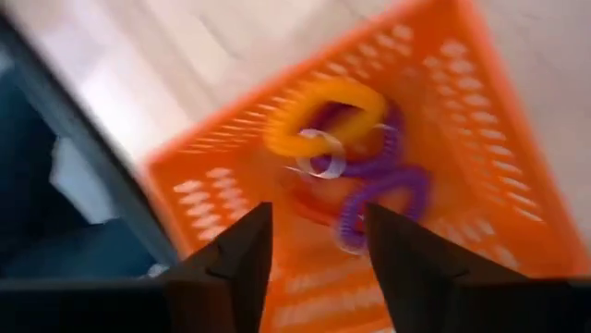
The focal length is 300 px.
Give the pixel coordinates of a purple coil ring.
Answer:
[379,200]

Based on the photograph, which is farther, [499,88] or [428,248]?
[499,88]

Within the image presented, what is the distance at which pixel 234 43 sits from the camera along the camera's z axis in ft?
0.605

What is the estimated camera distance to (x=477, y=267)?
61 mm

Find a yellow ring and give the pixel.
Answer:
(322, 117)

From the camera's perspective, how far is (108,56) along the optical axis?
0.213 metres

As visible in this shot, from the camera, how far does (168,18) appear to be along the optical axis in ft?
0.634

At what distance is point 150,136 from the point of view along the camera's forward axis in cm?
21.9

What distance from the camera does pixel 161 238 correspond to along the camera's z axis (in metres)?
0.232

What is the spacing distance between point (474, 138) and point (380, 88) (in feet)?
0.173

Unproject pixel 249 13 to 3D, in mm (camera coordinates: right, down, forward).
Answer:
(-26, -90, 177)

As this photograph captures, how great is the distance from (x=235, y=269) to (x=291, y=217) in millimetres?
130

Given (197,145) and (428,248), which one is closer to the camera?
(428,248)

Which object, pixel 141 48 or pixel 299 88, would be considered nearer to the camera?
pixel 299 88

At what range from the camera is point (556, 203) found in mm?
106

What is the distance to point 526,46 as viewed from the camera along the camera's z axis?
0.145 metres

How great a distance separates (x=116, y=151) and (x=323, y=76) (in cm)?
18.0

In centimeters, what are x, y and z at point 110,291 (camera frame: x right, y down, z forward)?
(-2.1, 1.5, 3.5)

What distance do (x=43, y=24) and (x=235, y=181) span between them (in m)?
0.193
